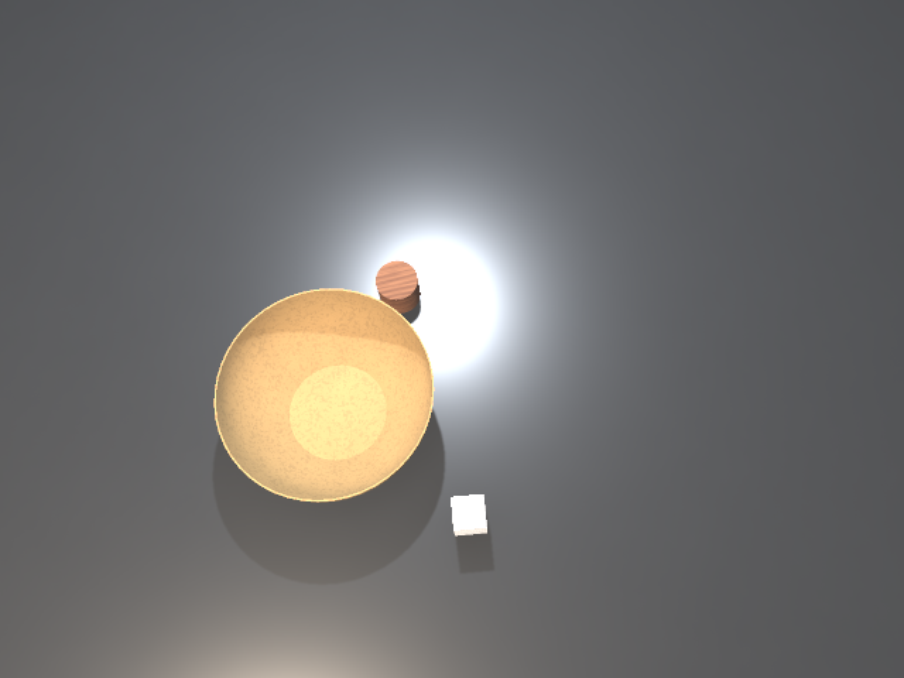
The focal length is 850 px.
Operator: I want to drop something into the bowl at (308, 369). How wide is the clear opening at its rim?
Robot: around 177 mm
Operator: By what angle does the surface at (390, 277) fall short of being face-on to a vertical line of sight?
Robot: around 0 degrees
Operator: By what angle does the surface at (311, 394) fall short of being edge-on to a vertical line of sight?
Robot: around 90 degrees
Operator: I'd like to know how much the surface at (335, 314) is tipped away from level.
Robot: around 59 degrees
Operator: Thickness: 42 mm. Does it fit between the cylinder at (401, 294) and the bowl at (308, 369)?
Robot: no
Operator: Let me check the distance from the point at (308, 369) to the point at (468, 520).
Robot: around 203 mm
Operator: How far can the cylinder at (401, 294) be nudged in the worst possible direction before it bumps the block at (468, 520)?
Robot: around 181 mm
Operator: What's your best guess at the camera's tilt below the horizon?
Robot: around 70 degrees
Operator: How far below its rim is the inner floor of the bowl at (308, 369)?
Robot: around 69 mm
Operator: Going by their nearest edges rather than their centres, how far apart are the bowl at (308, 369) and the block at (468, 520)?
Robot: around 47 mm
